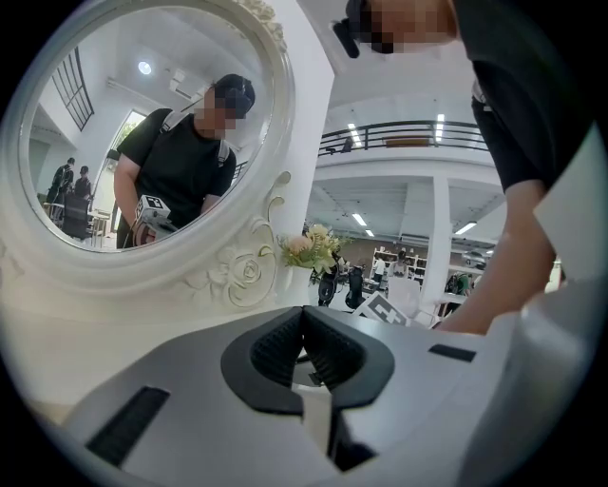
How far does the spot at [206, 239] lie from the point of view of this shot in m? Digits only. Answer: 0.19
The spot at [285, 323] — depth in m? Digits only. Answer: 0.08
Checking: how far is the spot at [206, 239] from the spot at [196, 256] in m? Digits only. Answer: 0.03
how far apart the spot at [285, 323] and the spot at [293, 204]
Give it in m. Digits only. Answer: 0.36
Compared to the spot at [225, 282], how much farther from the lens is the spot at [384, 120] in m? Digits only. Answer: 2.56
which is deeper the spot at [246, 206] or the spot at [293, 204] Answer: spot at [293, 204]
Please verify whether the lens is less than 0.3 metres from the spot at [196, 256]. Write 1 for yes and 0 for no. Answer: 1
